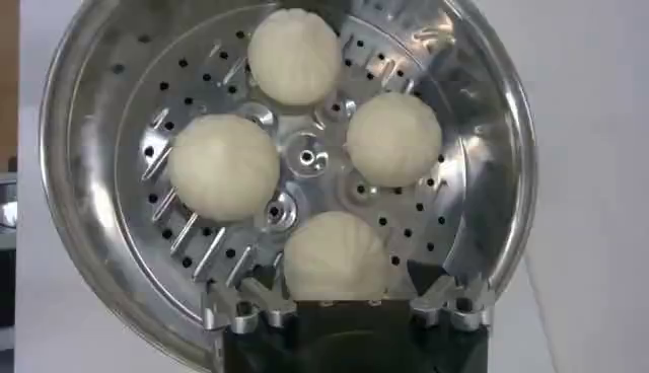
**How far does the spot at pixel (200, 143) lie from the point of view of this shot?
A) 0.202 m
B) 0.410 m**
A) 0.202 m

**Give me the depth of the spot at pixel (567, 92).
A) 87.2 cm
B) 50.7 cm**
B) 50.7 cm

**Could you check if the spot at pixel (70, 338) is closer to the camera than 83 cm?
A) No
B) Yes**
B) Yes

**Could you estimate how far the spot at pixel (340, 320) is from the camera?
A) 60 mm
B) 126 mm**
B) 126 mm

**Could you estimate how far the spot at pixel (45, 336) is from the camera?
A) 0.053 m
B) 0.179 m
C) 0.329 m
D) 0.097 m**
C) 0.329 m

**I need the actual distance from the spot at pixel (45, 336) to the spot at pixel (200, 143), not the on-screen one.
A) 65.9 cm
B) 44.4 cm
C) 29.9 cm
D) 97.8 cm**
C) 29.9 cm

